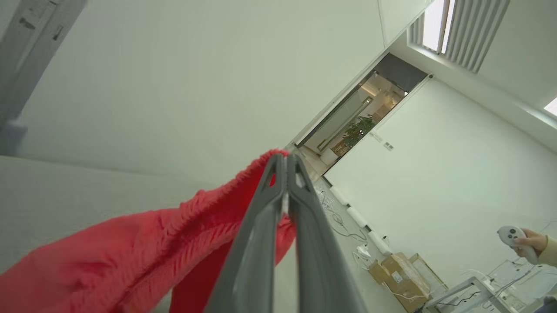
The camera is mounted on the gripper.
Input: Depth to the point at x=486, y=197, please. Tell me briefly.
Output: Somewhere near 2.80 meters.
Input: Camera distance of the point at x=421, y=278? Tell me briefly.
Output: Roughly 2.60 meters.
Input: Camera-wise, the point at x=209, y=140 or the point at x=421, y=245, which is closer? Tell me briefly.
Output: Looks like the point at x=209, y=140.
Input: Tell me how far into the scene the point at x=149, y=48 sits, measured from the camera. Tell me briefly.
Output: Around 0.53 meters.
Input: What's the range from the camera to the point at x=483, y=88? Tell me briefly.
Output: Approximately 2.60 meters.
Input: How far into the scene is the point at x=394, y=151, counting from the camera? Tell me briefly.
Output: Somewhere near 3.50 meters.
